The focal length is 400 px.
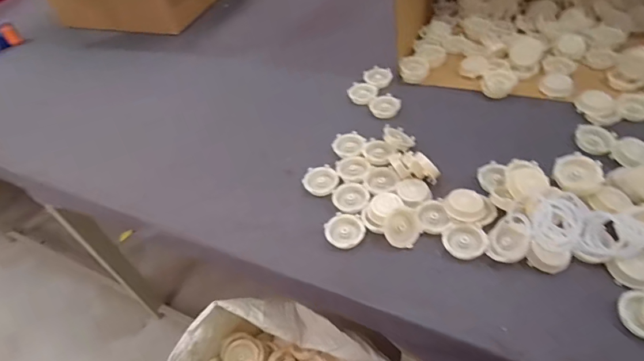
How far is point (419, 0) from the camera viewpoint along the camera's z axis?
93.8cm

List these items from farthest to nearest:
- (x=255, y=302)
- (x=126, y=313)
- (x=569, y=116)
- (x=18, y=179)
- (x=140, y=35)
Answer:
(x=126, y=313) > (x=140, y=35) > (x=18, y=179) > (x=569, y=116) > (x=255, y=302)

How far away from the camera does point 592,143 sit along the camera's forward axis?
0.67 m

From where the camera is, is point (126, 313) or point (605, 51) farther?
point (126, 313)

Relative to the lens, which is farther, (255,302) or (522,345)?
(255,302)

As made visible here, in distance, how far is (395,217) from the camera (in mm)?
577

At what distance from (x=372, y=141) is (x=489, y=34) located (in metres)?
0.43

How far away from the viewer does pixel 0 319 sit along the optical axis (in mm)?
1376

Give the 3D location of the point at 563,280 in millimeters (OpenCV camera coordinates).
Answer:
(313, 130, 519)

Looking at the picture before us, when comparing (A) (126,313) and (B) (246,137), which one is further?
(A) (126,313)

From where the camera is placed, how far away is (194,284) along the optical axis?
140.5cm

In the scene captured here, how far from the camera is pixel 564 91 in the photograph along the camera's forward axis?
2.509 feet

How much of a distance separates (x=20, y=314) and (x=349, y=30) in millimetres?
1505

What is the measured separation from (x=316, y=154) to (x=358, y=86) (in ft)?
0.64

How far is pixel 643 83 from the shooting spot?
746mm

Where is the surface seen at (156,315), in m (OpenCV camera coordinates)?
(-0.539, 0.441, 1.307)

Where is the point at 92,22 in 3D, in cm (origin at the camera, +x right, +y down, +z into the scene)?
(-68.2, -47.0, 119.0)

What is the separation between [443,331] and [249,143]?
1.599ft

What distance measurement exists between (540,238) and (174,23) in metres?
1.06

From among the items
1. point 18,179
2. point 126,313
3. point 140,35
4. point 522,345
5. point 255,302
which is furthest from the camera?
point 126,313

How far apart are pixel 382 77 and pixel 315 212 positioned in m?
0.37

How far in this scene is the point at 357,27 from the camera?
4.440 feet

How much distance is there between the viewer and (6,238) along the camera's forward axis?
5.395 feet
